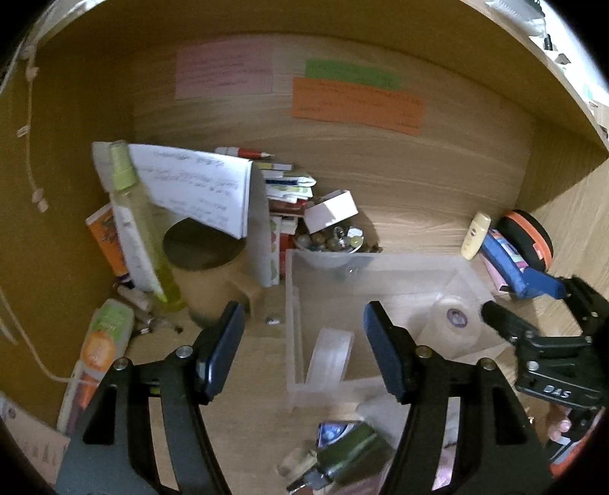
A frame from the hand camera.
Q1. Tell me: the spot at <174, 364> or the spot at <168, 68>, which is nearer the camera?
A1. spot at <174, 364>

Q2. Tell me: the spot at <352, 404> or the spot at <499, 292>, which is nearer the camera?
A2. spot at <352, 404>

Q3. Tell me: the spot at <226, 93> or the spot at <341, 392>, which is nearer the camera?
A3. spot at <341, 392>

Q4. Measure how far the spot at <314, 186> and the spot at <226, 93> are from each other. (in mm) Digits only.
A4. 201

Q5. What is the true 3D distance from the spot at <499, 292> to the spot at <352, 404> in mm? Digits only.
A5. 361

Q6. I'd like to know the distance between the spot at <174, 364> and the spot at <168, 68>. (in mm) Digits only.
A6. 383

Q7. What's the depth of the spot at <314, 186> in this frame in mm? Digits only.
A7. 364

